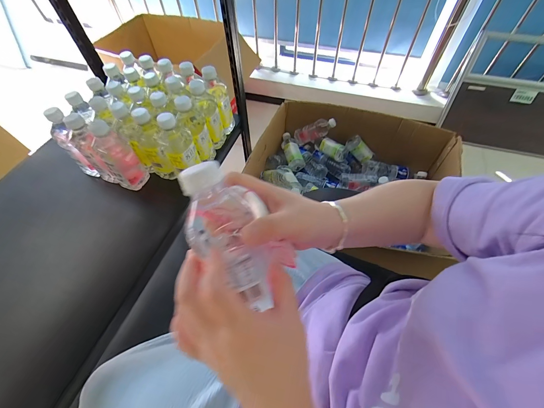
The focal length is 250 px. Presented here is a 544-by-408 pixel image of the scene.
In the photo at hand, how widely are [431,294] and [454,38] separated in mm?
1602

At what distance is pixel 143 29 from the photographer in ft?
5.15

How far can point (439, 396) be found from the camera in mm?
165

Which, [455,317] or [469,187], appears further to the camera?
[469,187]

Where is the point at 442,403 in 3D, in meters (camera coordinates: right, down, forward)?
(0.110, 0.128, 0.162)

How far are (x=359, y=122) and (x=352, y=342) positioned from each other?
2.665 feet

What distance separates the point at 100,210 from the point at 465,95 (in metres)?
1.63

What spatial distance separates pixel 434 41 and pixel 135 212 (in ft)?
5.53

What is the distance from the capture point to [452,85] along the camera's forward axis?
138.7 cm

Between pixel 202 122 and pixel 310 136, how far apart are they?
1.725 feet

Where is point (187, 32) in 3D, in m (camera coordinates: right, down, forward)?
(-0.504, -1.023, 1.506)

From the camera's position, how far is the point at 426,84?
4.667 feet

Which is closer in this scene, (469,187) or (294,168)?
(469,187)

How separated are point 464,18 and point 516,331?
5.381 feet

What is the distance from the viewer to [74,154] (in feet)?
1.84

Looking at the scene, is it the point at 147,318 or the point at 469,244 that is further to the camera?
the point at 147,318

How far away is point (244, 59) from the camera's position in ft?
4.84

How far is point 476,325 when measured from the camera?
0.18m

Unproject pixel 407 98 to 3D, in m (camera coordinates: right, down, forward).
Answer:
(0.765, -0.596, 1.424)

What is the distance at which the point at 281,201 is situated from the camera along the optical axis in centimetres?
23.4

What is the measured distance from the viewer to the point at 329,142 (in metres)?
0.97

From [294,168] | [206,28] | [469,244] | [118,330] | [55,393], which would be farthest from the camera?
[206,28]

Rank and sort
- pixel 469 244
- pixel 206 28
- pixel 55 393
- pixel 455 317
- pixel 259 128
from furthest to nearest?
pixel 259 128 > pixel 206 28 > pixel 55 393 > pixel 469 244 > pixel 455 317
